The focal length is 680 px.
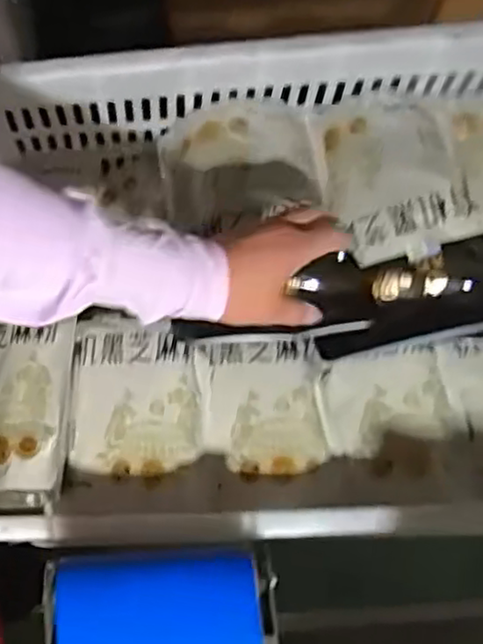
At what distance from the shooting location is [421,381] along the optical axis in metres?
0.614

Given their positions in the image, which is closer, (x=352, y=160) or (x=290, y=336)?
(x=290, y=336)

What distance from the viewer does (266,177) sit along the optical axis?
654 millimetres

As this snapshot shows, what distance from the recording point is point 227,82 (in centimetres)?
67.7

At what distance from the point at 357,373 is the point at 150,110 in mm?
322

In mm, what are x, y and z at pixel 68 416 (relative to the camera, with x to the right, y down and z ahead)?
(-151, 83, 572)

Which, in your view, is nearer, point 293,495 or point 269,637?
point 269,637

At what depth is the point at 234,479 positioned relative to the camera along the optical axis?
0.567m

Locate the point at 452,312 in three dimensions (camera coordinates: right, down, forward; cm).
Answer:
(16.8, -0.1, 61.0)

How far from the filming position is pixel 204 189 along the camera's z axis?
675 millimetres

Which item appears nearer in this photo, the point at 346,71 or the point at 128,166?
the point at 346,71

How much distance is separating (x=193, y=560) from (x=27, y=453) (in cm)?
17.7

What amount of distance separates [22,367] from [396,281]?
33.0 cm

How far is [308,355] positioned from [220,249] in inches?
7.08

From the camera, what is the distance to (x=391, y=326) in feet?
1.992

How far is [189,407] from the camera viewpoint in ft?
1.894

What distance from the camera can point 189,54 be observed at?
0.649 m

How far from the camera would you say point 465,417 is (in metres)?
0.620

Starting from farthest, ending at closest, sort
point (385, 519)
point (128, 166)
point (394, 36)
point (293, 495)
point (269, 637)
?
point (128, 166) → point (394, 36) → point (293, 495) → point (385, 519) → point (269, 637)

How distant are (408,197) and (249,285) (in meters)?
0.218

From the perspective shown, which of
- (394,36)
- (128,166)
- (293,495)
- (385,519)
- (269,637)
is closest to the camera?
(269,637)

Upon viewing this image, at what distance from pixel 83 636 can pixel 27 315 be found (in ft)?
0.719

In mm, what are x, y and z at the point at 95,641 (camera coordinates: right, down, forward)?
(-97, 214, 420)
